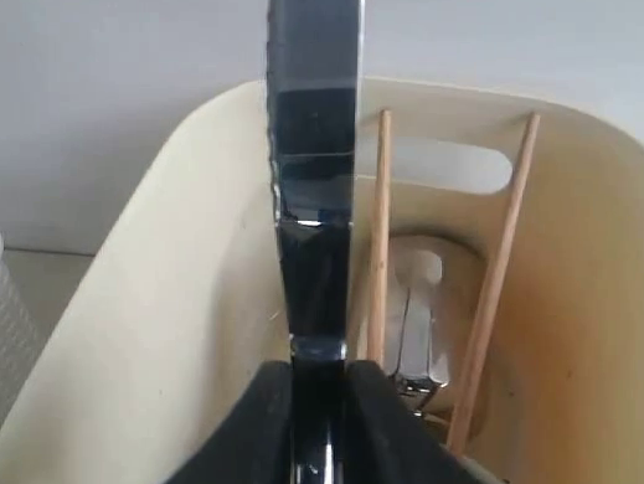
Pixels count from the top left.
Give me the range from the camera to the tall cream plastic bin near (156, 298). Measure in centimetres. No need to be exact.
Somewhere near 22 centimetres.
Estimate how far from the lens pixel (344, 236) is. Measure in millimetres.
Depth: 94 millimetres.
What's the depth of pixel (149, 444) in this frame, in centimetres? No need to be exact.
I'd say 23 centimetres.
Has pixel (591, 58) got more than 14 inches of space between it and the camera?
No.
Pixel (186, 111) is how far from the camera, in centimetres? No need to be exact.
Estimated at 27 centimetres.
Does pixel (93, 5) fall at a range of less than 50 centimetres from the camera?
Yes.
